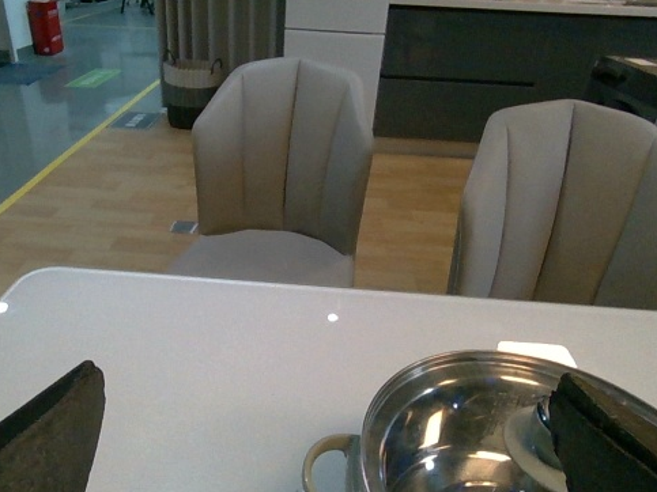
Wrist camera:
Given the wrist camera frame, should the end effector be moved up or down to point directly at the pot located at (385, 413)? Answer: down
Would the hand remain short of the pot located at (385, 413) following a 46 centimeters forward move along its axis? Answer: no
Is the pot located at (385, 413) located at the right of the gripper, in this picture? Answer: yes
